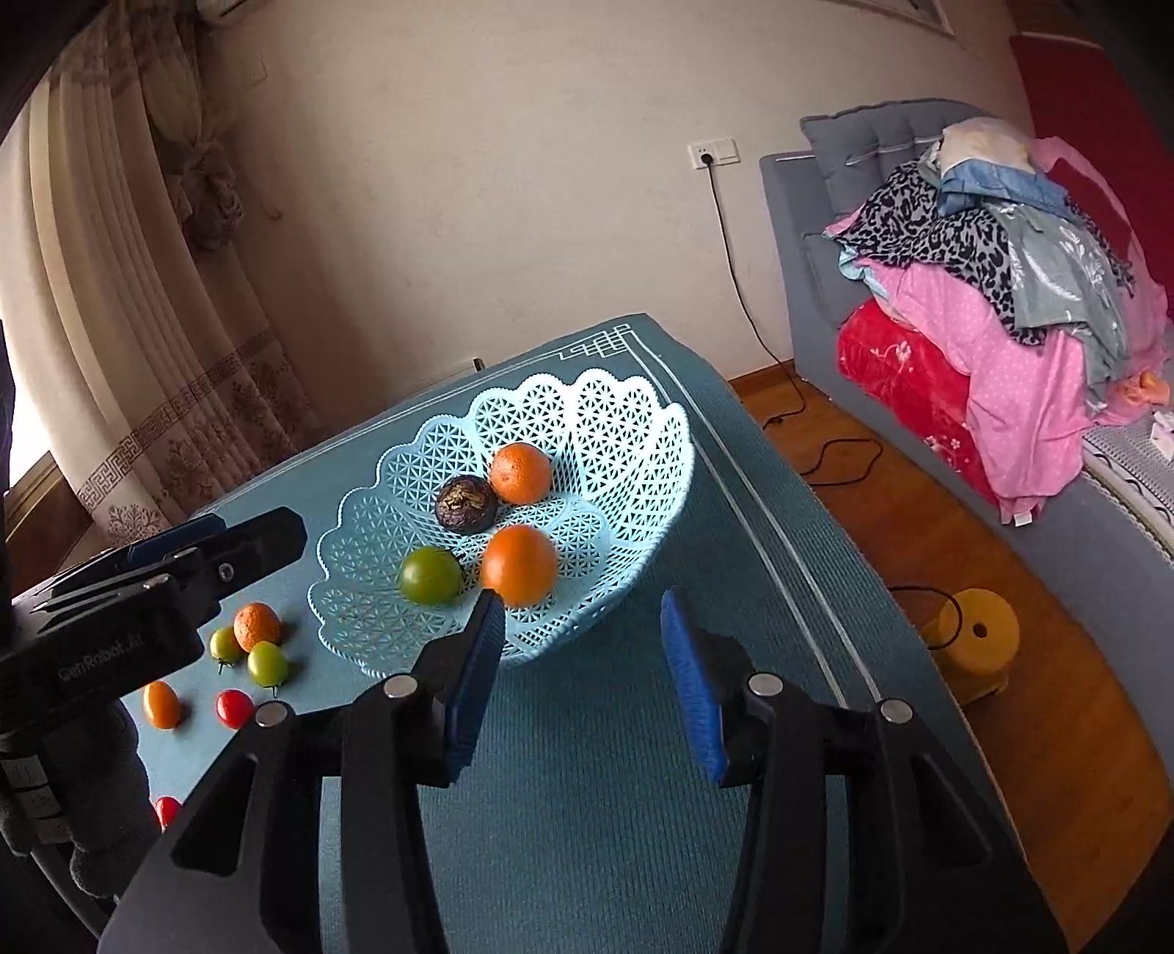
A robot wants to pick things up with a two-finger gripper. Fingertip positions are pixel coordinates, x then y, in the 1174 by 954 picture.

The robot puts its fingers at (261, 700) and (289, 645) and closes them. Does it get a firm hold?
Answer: Yes

